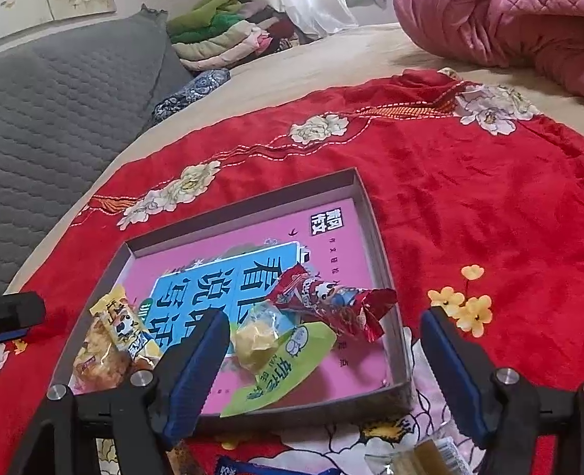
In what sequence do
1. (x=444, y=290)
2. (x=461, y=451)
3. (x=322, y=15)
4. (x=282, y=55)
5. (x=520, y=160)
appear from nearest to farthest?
(x=461, y=451)
(x=444, y=290)
(x=520, y=160)
(x=282, y=55)
(x=322, y=15)

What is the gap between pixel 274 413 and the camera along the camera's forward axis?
5.75 inches

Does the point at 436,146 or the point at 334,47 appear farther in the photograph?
the point at 334,47

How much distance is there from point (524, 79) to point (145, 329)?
710 millimetres

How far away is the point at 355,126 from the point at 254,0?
2.32m

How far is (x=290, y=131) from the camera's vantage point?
0.50 meters

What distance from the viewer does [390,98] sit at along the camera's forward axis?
0.45 meters

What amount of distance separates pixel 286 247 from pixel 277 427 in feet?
0.56

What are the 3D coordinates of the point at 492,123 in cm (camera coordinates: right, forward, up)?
(25.7, 34.0, 14.8)

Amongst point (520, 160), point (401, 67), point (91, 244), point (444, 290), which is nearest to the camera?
point (444, 290)

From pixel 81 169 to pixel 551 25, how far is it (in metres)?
1.24

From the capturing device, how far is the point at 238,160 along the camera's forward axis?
0.49 meters

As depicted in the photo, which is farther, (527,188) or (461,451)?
(527,188)

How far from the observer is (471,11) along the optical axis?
466mm

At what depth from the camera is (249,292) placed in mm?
268

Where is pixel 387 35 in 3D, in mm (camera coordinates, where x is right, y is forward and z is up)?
(365, 1064, 812)

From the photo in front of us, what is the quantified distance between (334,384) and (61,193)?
92.5cm

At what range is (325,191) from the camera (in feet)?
1.06

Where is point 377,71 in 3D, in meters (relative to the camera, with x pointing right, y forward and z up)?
(0.200, 0.685, 0.402)

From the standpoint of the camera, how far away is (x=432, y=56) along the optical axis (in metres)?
0.70

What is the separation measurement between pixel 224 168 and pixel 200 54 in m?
1.55

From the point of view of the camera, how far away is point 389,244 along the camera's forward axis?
24.9cm

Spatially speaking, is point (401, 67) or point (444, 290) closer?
point (444, 290)
